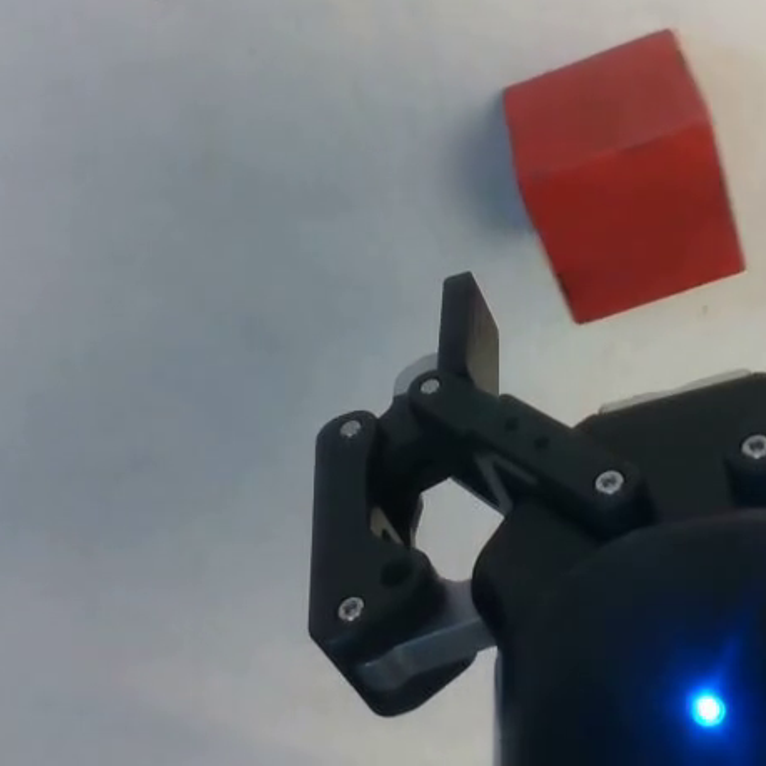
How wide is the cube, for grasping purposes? approximately 4.8 cm
